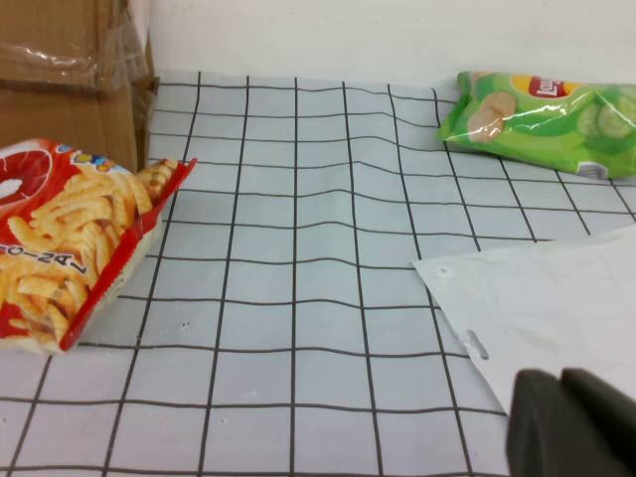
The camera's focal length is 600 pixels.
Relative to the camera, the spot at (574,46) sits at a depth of 23.9 inches.
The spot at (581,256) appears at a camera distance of 18.9 inches.
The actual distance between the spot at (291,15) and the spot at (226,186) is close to 7.7 inches.
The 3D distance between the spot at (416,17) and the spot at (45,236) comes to 16.6 inches.
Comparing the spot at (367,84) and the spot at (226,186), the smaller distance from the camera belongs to the spot at (226,186).
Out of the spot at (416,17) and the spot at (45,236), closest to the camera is the spot at (45,236).
